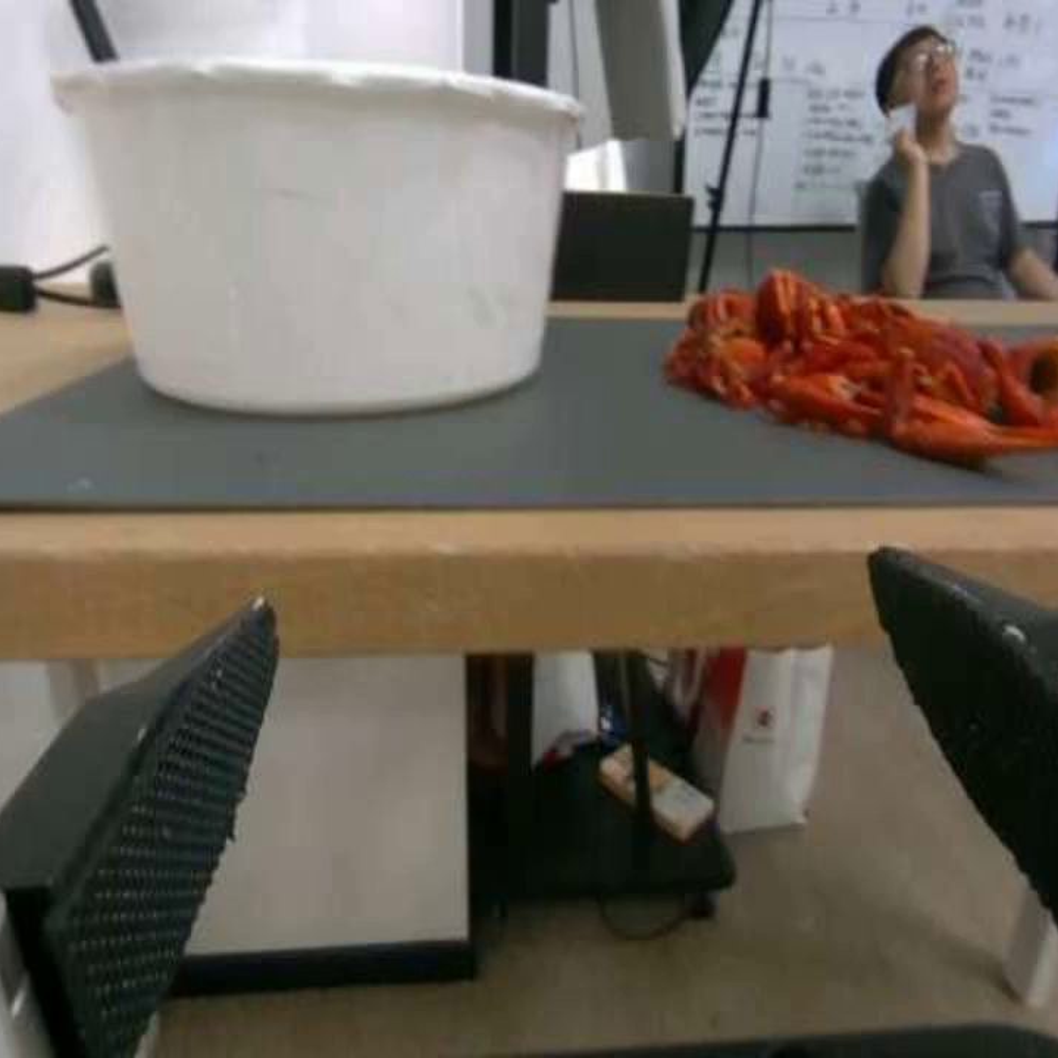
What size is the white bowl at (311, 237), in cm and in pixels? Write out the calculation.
Real size: about 17.0 cm
Opposite edges: (110, 233), (555, 244)
Size in the image = sqrt((555 - 110)^2 + (244 - 233)^2) = 445 px
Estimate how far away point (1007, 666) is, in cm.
8.6
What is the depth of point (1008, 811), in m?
0.09
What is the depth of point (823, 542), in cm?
18.1
